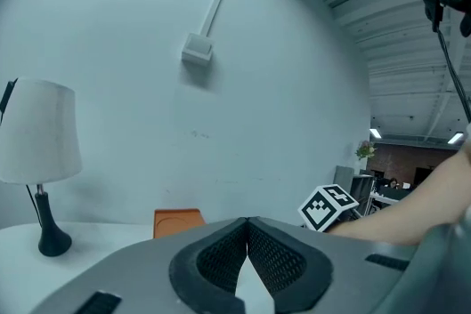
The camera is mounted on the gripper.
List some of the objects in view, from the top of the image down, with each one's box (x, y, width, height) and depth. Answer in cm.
1. green plant: [355, 141, 23, 18], 87.0 cm
2. black and white marker cube: [298, 184, 61, 47], 20.0 cm
3. orange box: [153, 209, 52, 29], 30.0 cm

